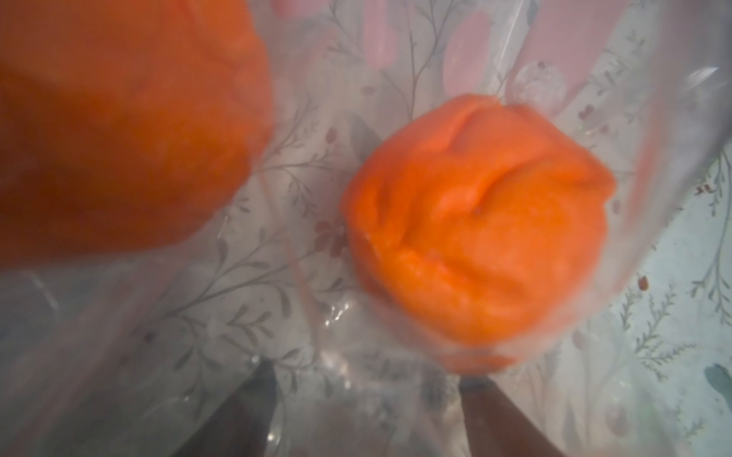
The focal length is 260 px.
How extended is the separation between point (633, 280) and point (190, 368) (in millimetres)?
202

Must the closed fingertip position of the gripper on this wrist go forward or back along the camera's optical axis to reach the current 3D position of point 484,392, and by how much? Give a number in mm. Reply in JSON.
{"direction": "back", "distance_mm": 18}

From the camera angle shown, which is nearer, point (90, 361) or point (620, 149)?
point (90, 361)

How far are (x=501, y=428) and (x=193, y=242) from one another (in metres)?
0.124

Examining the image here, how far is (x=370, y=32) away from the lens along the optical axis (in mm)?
149

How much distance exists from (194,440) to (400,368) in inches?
2.77

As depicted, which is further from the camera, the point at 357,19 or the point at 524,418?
the point at 357,19

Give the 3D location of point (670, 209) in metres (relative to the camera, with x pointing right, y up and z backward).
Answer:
(0.167, 0.009, -0.140)

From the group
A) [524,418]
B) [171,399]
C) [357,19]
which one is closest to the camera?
[524,418]

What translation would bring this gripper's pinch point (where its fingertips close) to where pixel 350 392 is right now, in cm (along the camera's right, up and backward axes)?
(-0.6, -1.0, -0.5)

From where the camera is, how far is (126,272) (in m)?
0.102

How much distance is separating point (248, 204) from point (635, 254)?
0.192 meters

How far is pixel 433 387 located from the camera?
10.4 cm

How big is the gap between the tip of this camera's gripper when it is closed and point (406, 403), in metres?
0.023

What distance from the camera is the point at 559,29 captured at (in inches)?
6.59

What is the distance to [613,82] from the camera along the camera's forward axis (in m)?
0.160

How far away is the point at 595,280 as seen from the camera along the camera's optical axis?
12.5 centimetres

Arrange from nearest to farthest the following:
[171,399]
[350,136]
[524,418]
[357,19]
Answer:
[524,418] < [171,399] < [350,136] < [357,19]

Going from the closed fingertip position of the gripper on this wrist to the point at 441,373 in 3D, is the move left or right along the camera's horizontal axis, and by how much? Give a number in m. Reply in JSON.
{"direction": "right", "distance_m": 0.031}

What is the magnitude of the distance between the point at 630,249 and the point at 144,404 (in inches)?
8.82

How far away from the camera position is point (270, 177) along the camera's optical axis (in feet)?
0.391

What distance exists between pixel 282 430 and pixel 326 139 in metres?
0.116

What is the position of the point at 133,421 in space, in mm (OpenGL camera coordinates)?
(-82, -64, -91)

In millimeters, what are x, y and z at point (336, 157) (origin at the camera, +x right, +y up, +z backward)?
(-14, 32, -126)

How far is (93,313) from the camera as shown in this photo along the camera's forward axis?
0.098 m

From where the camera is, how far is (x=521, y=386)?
0.108 metres

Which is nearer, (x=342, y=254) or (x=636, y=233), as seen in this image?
(x=342, y=254)
